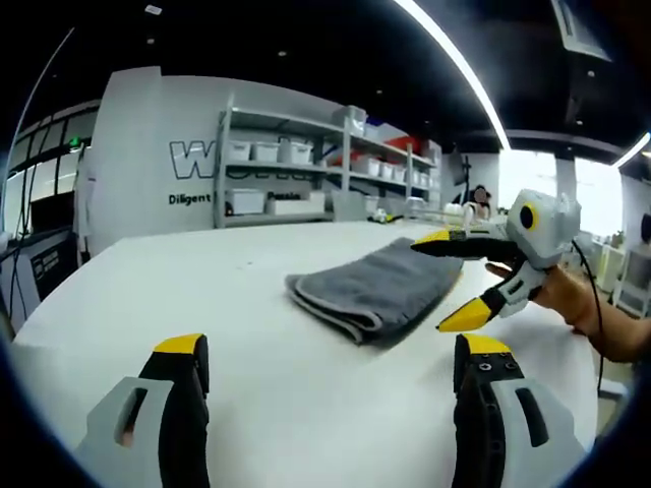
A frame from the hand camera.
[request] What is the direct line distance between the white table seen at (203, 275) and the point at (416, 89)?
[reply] The distance is about 390.0 centimetres.
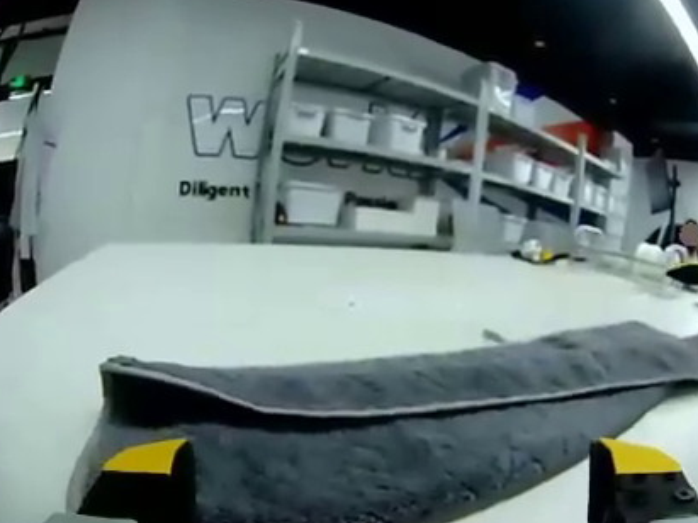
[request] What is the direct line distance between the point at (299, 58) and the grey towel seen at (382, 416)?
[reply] The distance is about 231.2 centimetres.
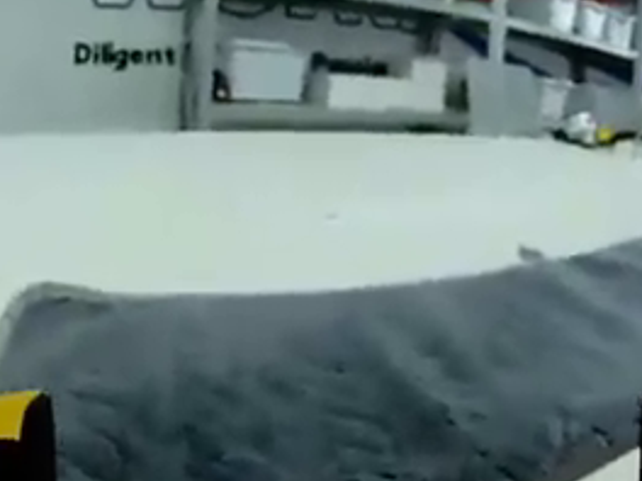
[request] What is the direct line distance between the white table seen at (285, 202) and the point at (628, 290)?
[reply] The distance is about 33.3 centimetres.
